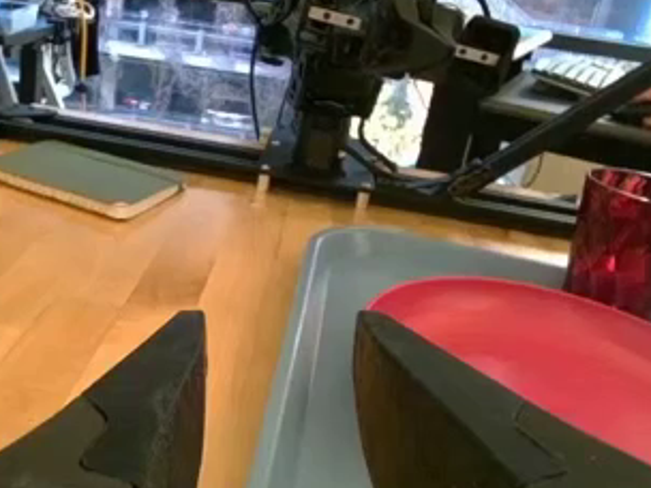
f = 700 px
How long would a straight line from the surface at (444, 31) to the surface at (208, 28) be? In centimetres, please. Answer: approx 279.9 centimetres
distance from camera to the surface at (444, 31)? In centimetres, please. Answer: It's 55.3 centimetres away.
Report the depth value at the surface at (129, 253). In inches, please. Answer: The depth is 21.6 inches.
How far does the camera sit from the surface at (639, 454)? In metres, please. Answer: About 0.418 metres.
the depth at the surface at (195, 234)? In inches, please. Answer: Roughly 24.1 inches from the viewpoint.
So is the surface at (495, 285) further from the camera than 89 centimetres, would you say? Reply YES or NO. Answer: NO
